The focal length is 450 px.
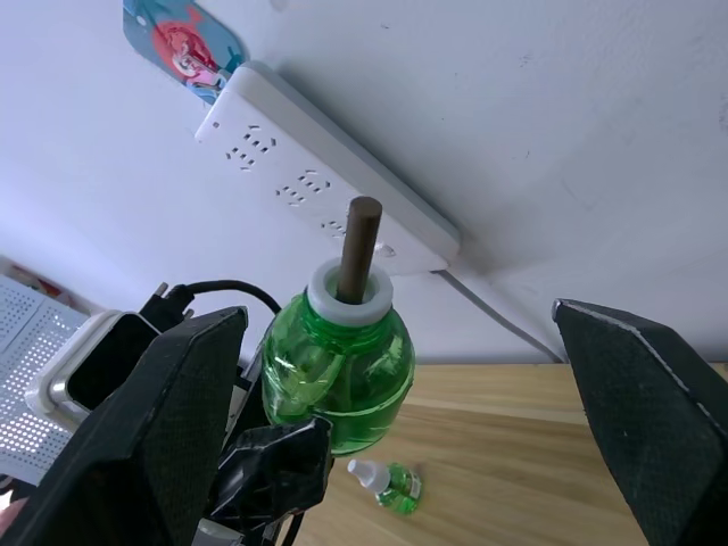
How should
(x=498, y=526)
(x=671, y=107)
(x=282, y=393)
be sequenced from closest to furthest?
(x=282, y=393) → (x=671, y=107) → (x=498, y=526)

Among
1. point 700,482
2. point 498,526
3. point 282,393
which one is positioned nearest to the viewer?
point 700,482

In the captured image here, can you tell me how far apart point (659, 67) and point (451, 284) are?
0.226 meters

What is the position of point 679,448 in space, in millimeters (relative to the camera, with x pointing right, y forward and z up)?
(45, 64, -26)

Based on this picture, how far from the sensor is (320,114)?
257 millimetres

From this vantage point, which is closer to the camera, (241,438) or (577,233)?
(241,438)

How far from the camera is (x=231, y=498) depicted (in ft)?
0.464

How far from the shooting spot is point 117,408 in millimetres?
63

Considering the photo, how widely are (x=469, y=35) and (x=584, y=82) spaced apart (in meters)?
0.052

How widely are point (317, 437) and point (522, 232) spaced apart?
0.688 feet

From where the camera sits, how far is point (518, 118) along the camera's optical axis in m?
0.215

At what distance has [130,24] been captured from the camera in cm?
26.4

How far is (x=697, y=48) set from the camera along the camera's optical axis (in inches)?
6.19

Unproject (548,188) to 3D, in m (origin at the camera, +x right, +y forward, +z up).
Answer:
(0.101, 0.245, 0.046)

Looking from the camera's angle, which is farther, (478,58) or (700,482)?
(478,58)

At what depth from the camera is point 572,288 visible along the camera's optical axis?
1.036 ft

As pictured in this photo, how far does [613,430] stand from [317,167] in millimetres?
213

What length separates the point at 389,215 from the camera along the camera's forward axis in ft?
0.898

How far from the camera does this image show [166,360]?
71 mm

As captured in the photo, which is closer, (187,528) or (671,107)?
(187,528)

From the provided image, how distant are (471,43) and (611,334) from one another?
15.6 cm

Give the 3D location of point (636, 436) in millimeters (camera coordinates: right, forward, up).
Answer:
(45, 73, -27)

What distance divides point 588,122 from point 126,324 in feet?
0.718
